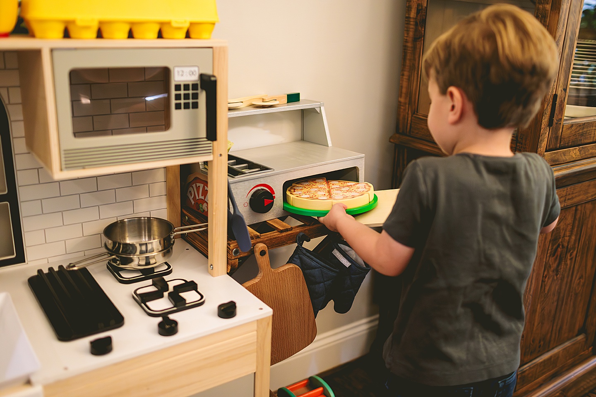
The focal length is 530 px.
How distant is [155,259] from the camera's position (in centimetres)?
136

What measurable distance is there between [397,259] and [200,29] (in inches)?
25.8

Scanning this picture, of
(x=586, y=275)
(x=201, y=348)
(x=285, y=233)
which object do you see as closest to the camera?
(x=201, y=348)

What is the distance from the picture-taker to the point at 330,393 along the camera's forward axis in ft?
6.18

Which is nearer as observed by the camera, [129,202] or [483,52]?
[483,52]

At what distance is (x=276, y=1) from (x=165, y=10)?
69cm

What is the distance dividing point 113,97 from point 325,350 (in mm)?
1441

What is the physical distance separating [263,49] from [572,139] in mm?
1094

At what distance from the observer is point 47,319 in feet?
3.80

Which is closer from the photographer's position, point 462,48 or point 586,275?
point 462,48

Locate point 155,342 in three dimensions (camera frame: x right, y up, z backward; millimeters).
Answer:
(-295, -298, -1086)

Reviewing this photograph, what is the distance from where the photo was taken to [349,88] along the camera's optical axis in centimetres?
200

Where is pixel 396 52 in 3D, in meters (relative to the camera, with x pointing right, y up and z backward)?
(0.39, 0.58, -2.08)

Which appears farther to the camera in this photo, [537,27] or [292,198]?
[292,198]

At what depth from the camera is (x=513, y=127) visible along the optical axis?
103 cm

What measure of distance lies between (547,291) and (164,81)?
166 cm

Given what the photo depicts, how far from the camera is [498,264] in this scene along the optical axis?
1.05 m

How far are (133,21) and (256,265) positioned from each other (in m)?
0.96

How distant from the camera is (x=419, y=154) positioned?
204 cm

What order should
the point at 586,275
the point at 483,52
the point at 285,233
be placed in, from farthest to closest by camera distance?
the point at 586,275 → the point at 285,233 → the point at 483,52

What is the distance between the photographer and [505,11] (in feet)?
3.11

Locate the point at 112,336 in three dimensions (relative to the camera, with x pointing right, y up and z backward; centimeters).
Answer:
(-39, -29, -110)

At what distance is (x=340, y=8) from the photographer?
73.6 inches
